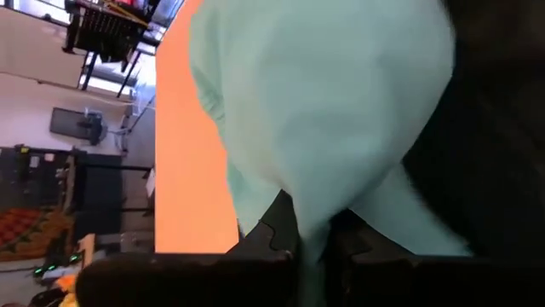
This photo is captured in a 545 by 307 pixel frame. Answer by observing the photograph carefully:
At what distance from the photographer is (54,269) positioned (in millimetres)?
2337

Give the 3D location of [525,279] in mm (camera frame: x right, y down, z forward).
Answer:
(31, 15, 34)

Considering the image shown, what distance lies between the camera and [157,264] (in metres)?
0.04

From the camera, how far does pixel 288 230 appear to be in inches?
2.83

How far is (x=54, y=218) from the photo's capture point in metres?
2.61

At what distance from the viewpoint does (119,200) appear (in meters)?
2.92

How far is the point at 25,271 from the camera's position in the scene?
247.8 centimetres

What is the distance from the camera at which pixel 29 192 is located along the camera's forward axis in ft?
7.97

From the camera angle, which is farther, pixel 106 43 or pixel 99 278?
pixel 106 43

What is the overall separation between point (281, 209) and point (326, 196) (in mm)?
16

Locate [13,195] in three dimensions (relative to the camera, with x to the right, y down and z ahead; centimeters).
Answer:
(-225.6, 33.9, 235.4)

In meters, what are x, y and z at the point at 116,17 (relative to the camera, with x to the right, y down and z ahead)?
(-1.142, -0.999, 1.964)

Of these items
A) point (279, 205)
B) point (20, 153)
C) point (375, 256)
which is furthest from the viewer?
point (20, 153)

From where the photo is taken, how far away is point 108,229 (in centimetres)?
274.1

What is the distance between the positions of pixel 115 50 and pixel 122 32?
0.19m

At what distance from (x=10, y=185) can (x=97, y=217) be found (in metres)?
0.73

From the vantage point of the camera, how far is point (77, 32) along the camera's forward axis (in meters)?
1.95

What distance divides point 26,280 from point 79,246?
24.54 inches

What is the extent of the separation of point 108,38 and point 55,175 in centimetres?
142.5

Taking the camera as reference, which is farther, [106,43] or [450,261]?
[106,43]

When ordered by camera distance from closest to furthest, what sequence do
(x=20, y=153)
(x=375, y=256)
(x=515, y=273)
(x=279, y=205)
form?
(x=515, y=273) → (x=375, y=256) → (x=279, y=205) → (x=20, y=153)

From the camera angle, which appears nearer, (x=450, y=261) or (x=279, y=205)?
(x=450, y=261)
